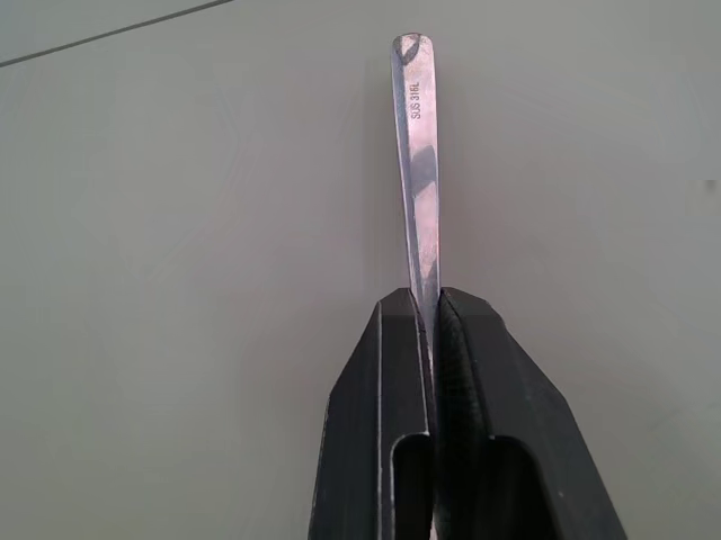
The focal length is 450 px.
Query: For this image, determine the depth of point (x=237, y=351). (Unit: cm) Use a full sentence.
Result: In camera coordinates, point (x=237, y=351) has a depth of 10.7 centimetres.
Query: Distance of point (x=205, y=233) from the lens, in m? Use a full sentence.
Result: The camera sees point (x=205, y=233) at a depth of 0.122 metres.
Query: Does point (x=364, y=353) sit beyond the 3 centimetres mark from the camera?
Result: Yes
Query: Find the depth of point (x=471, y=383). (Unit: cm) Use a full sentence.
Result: The distance from the camera to point (x=471, y=383) is 6.4 centimetres.
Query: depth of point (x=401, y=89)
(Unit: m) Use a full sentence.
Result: The estimated depth of point (x=401, y=89) from the camera is 0.108 metres.
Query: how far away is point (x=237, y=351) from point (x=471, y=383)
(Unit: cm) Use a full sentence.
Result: A straight line from point (x=471, y=383) to point (x=237, y=351) would be 6.3 centimetres long.
